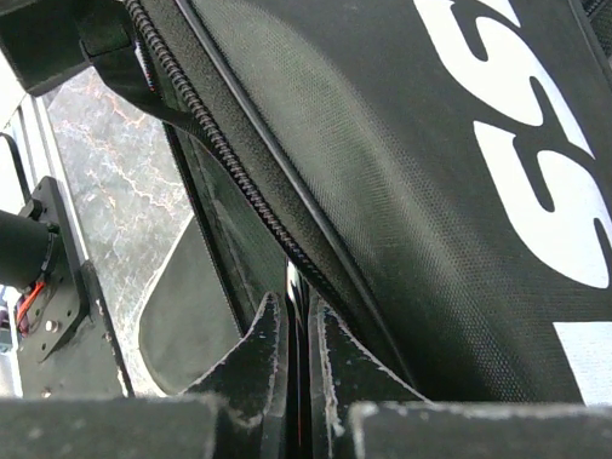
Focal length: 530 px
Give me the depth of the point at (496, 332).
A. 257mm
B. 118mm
B
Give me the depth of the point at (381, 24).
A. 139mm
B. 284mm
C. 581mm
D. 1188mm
A
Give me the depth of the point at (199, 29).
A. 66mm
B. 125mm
B
